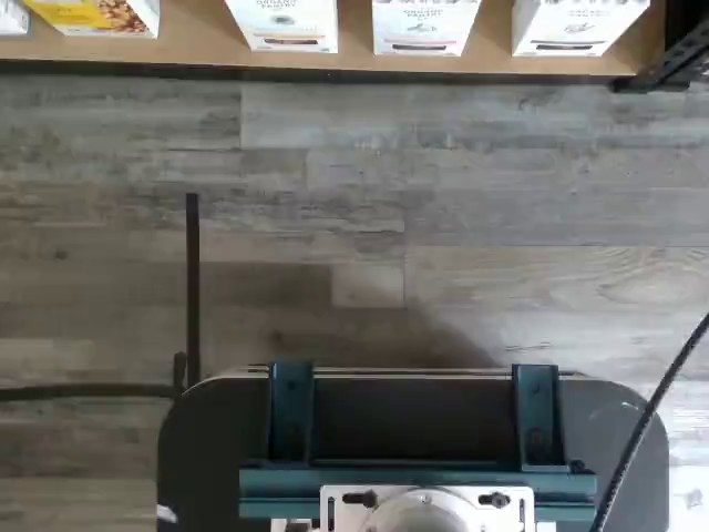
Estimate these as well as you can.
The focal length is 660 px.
Between the spot at pixel (180, 497) and the spot at pixel (223, 156), the nearer to the camera turns out to be the spot at pixel (180, 497).
The 3D distance between the spot at pixel (223, 156) and the spot at pixel (204, 302) comes to 219mm.
The 3D distance between the spot at pixel (230, 265) and the spot at pixel (114, 474) comes to 357mm.
The camera is separated from the spot at pixel (635, 215) by 986mm.
From the lens, the spot at pixel (204, 302) is about 1003mm away.
